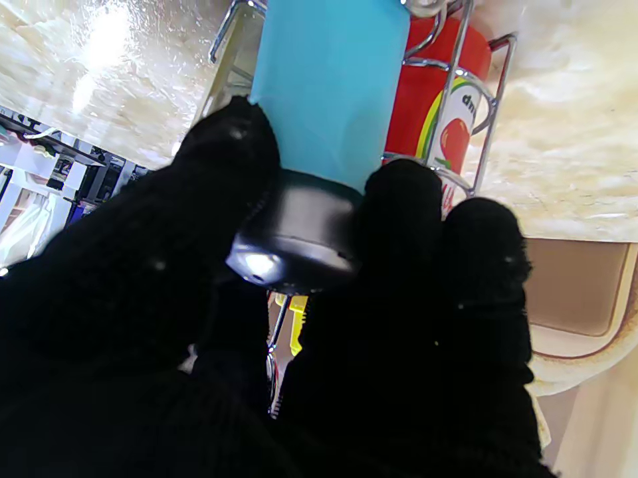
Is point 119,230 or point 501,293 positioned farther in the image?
point 501,293

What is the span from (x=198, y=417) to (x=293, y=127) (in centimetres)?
7.5

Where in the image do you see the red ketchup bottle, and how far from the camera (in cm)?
(416, 103), 13.8 cm

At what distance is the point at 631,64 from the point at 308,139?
143 mm

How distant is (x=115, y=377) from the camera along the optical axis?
5.3 cm

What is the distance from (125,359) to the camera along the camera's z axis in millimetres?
56

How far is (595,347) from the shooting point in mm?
301

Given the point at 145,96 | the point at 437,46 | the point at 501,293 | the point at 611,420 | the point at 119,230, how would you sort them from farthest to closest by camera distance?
the point at 145,96 > the point at 611,420 > the point at 437,46 > the point at 501,293 > the point at 119,230

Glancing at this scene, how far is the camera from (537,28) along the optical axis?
0.146 metres

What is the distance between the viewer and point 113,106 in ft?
1.216

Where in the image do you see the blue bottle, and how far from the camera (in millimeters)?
(331,85), 102 millimeters

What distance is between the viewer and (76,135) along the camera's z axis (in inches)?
21.27

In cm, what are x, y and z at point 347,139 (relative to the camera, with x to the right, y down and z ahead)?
(0.8, -2.8, 10.4)

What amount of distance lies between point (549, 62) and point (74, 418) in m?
0.201

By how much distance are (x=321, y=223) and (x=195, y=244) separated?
0.042m

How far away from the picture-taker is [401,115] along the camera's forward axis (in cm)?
13.8

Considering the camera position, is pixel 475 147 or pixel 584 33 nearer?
pixel 584 33

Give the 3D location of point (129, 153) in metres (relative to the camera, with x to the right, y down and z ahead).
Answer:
(-0.295, -0.133, 0.550)

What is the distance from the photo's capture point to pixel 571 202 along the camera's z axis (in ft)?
0.924
